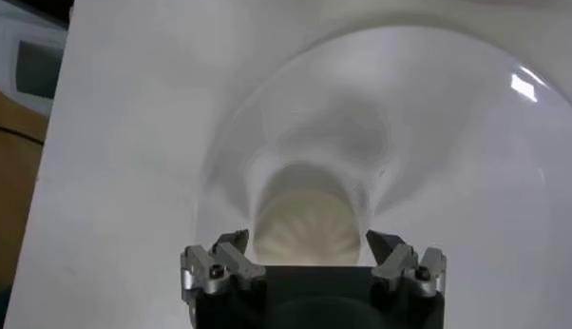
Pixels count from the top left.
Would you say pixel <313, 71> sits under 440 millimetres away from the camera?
Yes
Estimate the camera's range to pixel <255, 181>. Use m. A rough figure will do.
Approx. 0.24 metres
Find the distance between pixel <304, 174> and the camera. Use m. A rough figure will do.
Approx. 0.25 metres
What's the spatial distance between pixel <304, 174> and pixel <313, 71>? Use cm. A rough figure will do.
Approx. 8 centimetres
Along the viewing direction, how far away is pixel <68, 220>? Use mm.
Approx. 254 millimetres
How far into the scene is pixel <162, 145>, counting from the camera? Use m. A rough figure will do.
Approx. 0.25 metres
